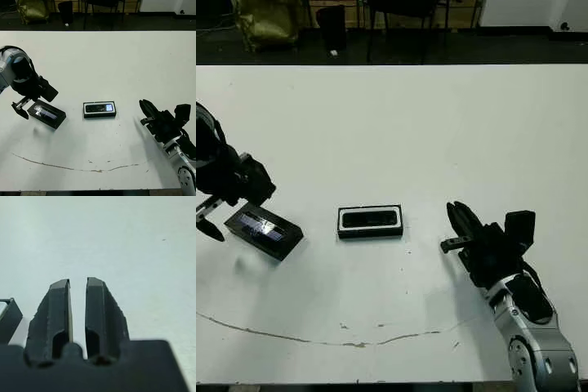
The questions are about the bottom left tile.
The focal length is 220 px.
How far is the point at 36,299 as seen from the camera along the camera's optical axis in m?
0.215

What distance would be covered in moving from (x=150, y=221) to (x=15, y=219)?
25.6 centimetres

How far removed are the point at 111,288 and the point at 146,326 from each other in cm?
5.4

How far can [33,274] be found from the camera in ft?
0.820

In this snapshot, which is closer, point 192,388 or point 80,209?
point 192,388

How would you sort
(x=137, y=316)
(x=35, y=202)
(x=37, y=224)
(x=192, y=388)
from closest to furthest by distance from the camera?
(x=192, y=388)
(x=137, y=316)
(x=37, y=224)
(x=35, y=202)

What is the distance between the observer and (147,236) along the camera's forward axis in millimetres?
268

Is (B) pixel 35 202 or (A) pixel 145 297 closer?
(A) pixel 145 297

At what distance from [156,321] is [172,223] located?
0.160 meters

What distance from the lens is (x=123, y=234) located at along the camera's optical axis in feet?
0.926

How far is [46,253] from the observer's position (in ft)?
0.927

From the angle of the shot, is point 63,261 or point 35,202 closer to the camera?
point 63,261

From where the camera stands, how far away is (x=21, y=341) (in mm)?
177

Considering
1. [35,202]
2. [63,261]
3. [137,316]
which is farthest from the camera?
[35,202]

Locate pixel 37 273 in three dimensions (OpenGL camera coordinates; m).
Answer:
(-0.070, 0.023, -0.250)

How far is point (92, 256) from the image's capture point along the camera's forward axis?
0.256 metres

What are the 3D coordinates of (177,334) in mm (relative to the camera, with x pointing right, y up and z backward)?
(55, -28, -158)

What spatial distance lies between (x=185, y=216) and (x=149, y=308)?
0.549ft

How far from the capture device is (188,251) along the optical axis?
0.229 meters

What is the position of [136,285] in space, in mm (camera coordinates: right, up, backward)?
(34, 7, -204)

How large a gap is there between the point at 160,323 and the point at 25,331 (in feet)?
0.361

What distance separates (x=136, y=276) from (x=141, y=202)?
0.614 ft

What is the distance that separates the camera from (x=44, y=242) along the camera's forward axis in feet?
1.014
